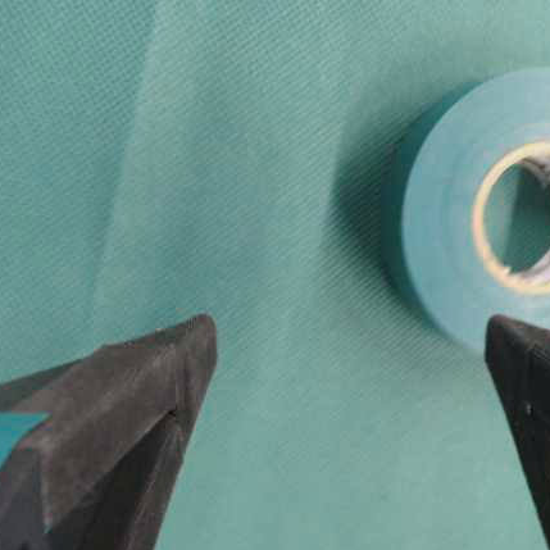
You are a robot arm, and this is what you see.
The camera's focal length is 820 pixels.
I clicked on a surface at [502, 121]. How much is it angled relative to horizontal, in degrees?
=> ~7°
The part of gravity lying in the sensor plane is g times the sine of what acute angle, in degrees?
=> ~14°
